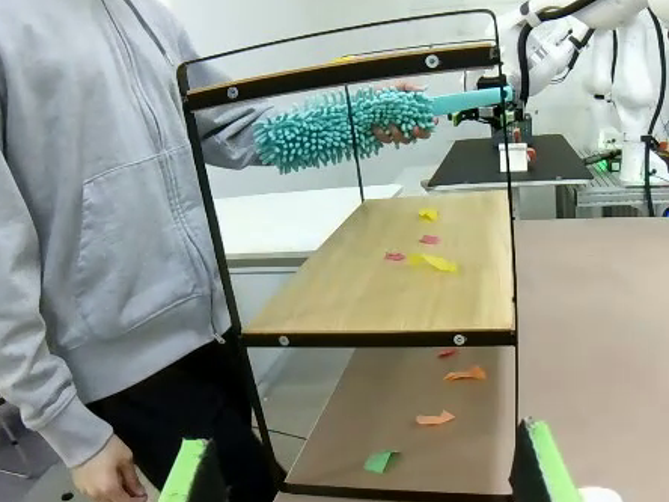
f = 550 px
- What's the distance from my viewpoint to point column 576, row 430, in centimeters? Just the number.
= 45.8
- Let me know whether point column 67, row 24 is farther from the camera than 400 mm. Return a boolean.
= true
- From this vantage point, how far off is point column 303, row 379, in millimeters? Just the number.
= 2255
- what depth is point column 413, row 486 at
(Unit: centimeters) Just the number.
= 43.2
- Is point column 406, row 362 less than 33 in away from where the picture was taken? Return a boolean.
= true
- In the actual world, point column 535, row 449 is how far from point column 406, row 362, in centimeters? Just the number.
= 52.4
